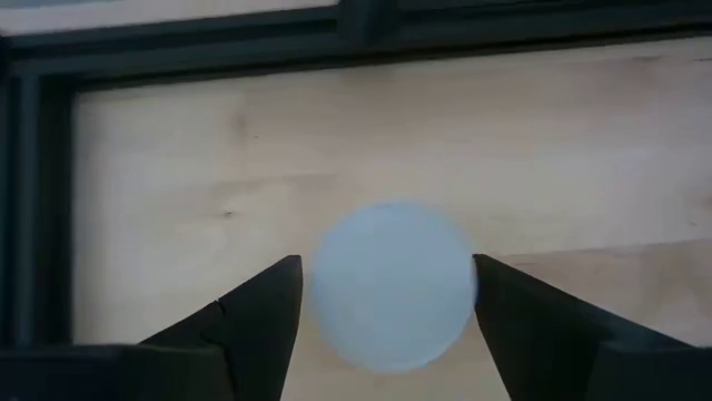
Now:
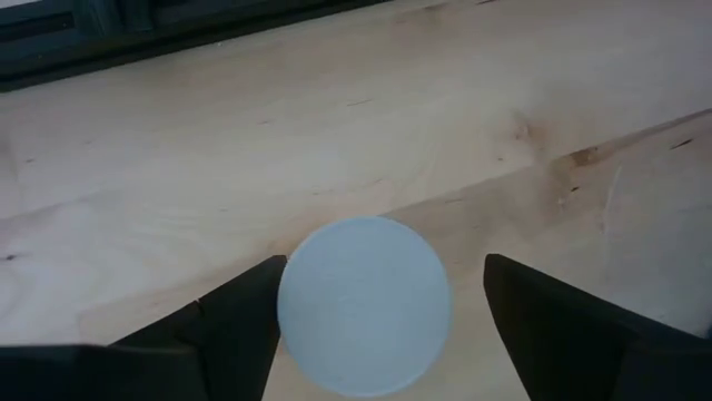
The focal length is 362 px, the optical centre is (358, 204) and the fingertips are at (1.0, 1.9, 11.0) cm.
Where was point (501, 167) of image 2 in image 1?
[691, 232]
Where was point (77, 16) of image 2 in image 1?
[339, 23]
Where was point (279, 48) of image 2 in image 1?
[487, 75]
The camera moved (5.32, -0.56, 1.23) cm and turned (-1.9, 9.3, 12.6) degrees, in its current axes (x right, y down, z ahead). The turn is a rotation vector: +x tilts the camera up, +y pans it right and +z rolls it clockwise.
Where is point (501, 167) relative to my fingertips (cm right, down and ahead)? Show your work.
Same point in image 1: (691, 232)
Lens distortion: small
Without the rotation = (691, 232) rotated by (1.9, -9.3, -12.6) degrees = (594, 159)
Shift in x = 594 − 501 = 93 px
Pixels from centre = 594 − 358 = 236 px
Depth = (focal length × move right − pixels from centre × move ahead) / shift = (362 × 5.32 − 236 × 1.23) / 93 = (1925.84 − 290.28) / 93 = 1635.56 / 93 = 17.6 cm
Right of the camera = (x − centre x) × depth / focal length = (501 − 358) × 17.6 / 362 = 7.0 cm
Down from the camera = (y − centre y) × depth / focal length = (167 − 204) × 17.6 / 362 = -1.8 cm
From the fingertips = (right, down, depth) − fingertips = (7.0, -1.8, 17.6) − (1.0, 1.9, 11.0) = (6.0, -3.7, 6.6) cm
Is that point where the fingertips would close? no
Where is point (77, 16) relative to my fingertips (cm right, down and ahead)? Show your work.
Same point in image 1: (339, 23)
Lens distortion: small
Without the rotation = (339, 23) rotated by (1.9, -9.3, -12.6) degrees = (236, 17)
Shift in x = 236 − 77 = 159 px
Pixels from centre = 236 − 358 = -122 px
Depth = (focal length × move right − pixels from centre × move ahead) / shift = (362 × 5.32 − (-122) × 1.23) / 159 = (1925.84 − (-150.06)) / 159 = 2075.9 / 159 = 13.1 cm
Right of the camera ≈ -10.3 cm
Down from the camera ≈ -6.9 cm
From the fingertips = (right, down, depth) − fingertips = (-10.3, -6.9, 13.1) − (1.0, 1.9, 11.0) = (-11.3, -8.8, 2.1) cm
Is that point where the fingertips would close? no
